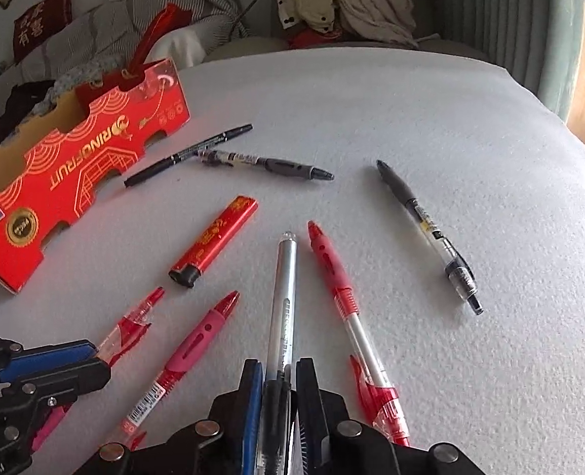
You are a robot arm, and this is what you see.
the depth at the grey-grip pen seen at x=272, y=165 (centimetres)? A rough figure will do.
24 cm.
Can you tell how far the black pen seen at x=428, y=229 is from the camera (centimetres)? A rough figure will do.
18 cm.
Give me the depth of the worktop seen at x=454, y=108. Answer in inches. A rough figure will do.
13 in.
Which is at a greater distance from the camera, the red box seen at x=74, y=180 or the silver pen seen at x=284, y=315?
The red box.
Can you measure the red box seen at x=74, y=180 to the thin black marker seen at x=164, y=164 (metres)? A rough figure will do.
0.09 m.
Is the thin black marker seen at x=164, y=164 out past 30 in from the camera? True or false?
False.
